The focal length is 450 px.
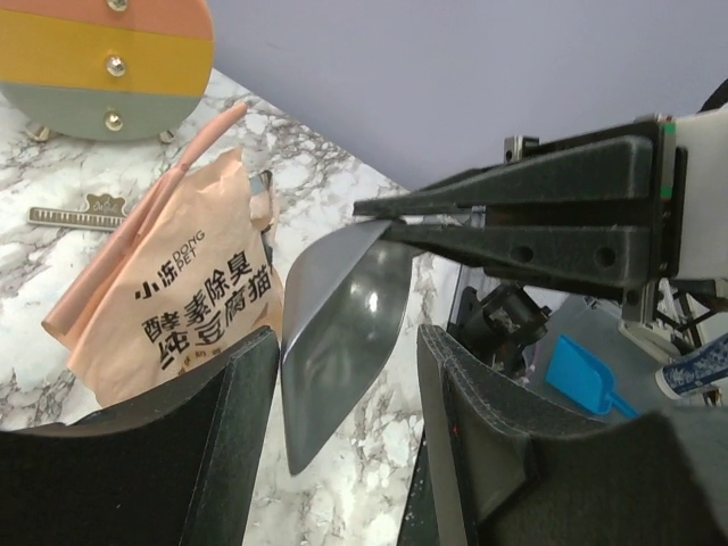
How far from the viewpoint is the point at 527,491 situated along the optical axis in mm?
54

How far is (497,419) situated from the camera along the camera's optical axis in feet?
0.235

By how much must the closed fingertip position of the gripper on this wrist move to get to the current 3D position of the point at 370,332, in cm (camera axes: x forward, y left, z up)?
(7.7, -0.8, -0.9)

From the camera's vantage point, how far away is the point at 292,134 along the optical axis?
79.0cm

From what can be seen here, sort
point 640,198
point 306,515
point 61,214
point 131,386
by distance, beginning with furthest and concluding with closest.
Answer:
point 61,214 > point 306,515 > point 131,386 > point 640,198

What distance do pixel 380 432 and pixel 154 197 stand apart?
40.0 cm

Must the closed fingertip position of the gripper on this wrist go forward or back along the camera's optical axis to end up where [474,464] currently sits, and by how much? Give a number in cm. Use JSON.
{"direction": "back", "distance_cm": 7.8}

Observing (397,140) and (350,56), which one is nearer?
(350,56)

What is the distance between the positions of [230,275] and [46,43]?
352mm

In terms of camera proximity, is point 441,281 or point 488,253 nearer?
point 488,253

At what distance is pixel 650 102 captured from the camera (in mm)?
673

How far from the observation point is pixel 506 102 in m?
0.733

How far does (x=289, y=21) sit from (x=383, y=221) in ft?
2.244

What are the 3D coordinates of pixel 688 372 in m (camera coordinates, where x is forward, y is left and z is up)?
(0.802, -0.583, -0.170)

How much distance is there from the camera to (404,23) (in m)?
0.698

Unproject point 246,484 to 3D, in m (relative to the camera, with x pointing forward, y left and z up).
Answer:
(0.106, 0.029, -0.049)

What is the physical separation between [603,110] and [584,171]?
64.5 cm

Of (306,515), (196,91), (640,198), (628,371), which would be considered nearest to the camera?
(640,198)

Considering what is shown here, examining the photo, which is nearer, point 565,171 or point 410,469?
point 565,171

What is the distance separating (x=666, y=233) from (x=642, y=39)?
620 mm

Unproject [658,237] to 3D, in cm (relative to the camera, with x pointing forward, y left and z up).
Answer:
(16.1, -10.6, 1.5)

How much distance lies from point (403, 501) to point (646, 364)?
630mm

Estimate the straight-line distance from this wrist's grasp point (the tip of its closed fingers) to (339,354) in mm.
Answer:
61

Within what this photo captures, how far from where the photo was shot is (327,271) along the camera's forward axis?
7.57 inches

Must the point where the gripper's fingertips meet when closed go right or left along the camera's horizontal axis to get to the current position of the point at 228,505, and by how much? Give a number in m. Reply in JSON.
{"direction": "left", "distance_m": 0.022}

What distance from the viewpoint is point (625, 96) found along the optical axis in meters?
0.676

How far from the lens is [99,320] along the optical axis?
24.0cm
